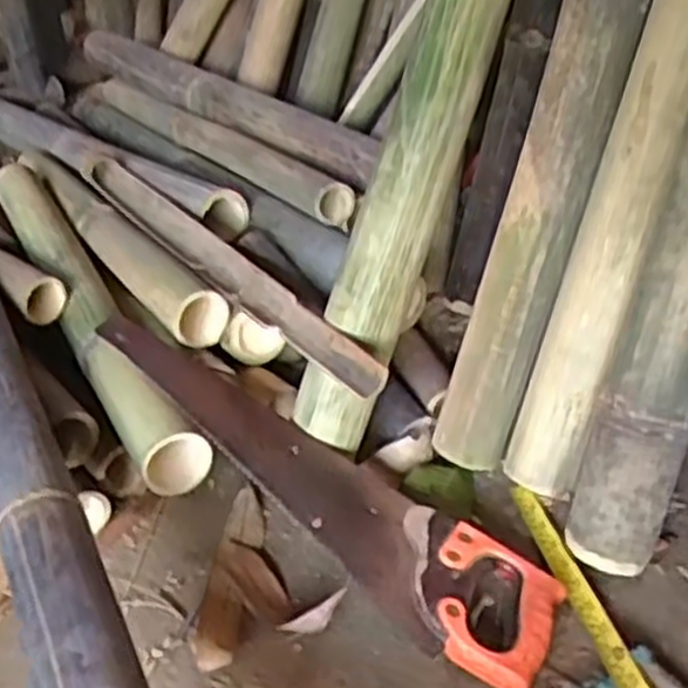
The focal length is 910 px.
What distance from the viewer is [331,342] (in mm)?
809

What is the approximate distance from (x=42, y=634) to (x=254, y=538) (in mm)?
268

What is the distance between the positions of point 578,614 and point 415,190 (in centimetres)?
37.7

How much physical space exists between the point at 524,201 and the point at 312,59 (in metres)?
0.871

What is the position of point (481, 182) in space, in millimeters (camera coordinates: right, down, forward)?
(156, -184, 1040)

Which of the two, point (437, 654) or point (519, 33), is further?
point (519, 33)

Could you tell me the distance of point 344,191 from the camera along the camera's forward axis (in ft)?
3.339

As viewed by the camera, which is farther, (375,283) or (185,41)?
(185,41)

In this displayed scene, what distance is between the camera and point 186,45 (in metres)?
1.671

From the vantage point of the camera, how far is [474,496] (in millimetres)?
864

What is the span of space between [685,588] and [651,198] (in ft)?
1.065

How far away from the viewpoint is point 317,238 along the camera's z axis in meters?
1.009

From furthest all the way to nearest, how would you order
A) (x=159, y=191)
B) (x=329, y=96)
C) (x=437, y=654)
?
(x=329, y=96)
(x=159, y=191)
(x=437, y=654)

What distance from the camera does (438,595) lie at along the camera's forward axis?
28.38 inches

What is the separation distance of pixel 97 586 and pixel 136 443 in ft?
0.603

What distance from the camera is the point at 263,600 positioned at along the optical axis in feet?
2.581

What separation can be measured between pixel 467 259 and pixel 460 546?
16.92 inches

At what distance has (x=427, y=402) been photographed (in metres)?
0.929

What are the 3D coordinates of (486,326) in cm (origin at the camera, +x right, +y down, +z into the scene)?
(13.0, -1.6, 83.3)

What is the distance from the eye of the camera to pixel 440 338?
1.129m

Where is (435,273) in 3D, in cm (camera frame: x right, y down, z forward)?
(11.5, -8.9, 115.5)

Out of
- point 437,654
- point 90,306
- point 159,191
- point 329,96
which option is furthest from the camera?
point 329,96

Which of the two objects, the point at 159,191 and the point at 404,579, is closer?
the point at 404,579
